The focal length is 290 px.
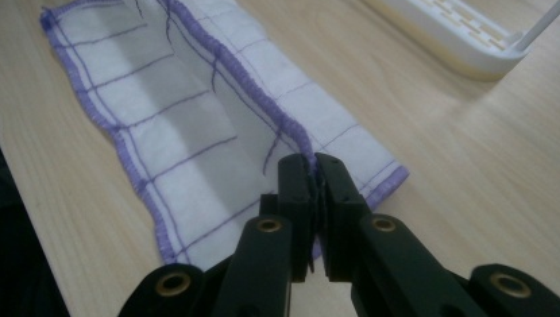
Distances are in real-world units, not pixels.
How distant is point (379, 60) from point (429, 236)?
0.147 m

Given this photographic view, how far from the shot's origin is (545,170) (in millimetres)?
206

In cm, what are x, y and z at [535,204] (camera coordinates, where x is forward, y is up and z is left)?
(19.1, -3.0, -16.8)

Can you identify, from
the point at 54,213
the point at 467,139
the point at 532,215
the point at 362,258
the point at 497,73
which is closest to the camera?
the point at 362,258

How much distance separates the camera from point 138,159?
174 mm

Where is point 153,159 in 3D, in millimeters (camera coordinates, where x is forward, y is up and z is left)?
(175, -1, 75)

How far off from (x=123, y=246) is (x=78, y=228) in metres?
0.026

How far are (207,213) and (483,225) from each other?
0.167 metres

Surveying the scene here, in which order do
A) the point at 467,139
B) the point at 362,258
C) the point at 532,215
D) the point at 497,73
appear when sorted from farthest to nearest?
the point at 497,73
the point at 467,139
the point at 532,215
the point at 362,258

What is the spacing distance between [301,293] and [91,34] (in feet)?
0.759

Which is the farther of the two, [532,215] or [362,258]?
[532,215]

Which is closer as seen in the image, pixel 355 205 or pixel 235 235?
pixel 355 205

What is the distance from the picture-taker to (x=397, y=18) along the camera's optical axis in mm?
265

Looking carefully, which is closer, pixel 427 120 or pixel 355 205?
pixel 355 205

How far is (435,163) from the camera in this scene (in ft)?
0.650

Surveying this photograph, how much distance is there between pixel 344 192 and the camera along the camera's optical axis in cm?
8.2

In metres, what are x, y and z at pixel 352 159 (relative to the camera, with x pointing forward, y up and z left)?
(0.180, -0.001, -0.045)

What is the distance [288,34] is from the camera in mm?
247

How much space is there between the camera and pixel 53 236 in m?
0.150

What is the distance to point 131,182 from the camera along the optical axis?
0.169 meters

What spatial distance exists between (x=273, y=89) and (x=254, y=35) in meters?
0.061

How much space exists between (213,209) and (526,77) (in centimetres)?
28.6

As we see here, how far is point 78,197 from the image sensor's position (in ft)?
0.529
